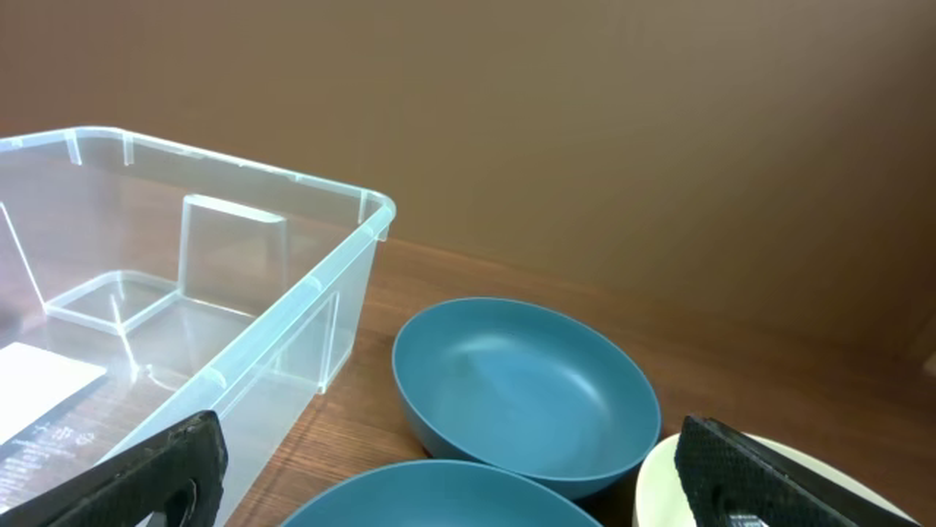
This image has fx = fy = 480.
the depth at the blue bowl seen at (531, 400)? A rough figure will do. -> 40 centimetres
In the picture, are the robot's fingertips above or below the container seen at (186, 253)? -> Below
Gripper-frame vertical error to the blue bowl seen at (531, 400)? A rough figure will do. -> Down: 20 centimetres
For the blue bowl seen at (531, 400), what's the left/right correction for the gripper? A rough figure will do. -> Right: 6 centimetres
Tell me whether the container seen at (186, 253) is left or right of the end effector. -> Left
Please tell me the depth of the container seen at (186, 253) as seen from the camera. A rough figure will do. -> 41 centimetres
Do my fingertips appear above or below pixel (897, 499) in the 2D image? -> Above
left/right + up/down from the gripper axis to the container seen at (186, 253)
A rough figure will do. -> Left: 24 centimetres / down: 9 centimetres
